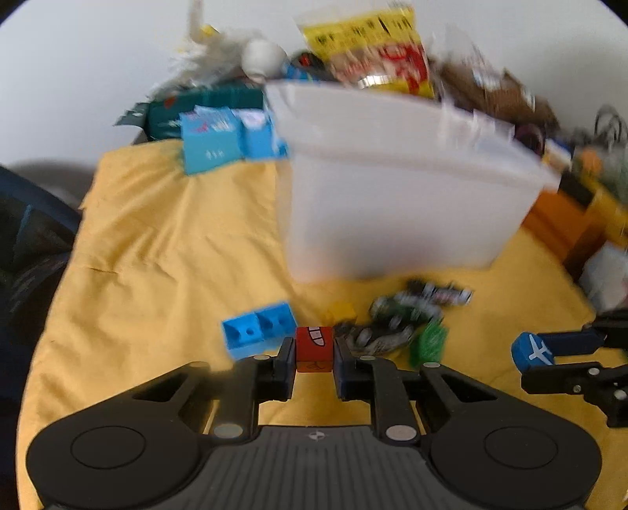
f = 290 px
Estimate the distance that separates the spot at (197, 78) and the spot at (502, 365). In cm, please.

64.3 cm.

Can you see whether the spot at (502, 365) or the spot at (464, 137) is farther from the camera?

The spot at (464, 137).

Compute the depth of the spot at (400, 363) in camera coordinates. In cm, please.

20.2 cm.

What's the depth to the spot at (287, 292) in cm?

23.3 cm.

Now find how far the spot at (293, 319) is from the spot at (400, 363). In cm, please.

8.5 cm.

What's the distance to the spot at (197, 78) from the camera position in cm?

43.1 cm.

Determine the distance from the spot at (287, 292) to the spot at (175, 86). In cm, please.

50.4 cm.

